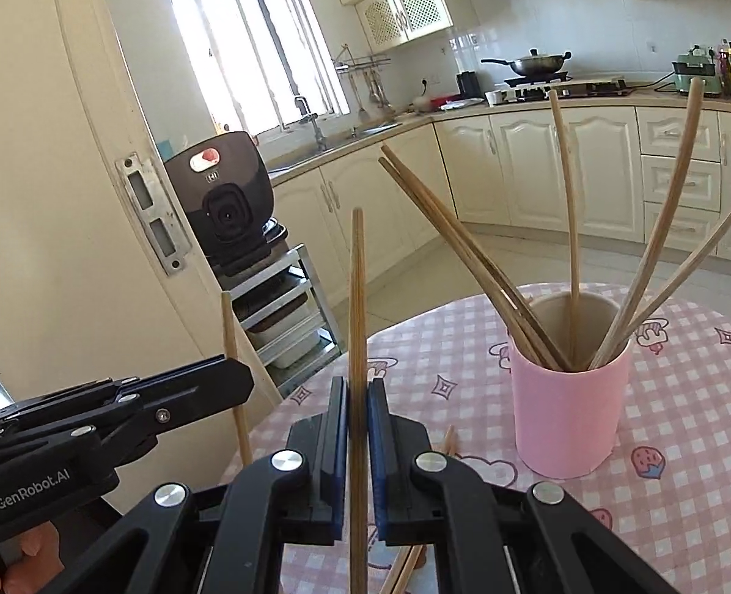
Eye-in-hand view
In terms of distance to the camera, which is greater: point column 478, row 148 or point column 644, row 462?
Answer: Point column 478, row 148
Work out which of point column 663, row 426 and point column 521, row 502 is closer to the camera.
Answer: Point column 521, row 502
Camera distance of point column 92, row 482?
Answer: About 74 mm
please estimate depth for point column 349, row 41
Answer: About 2198 mm
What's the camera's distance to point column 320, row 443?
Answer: About 87 mm
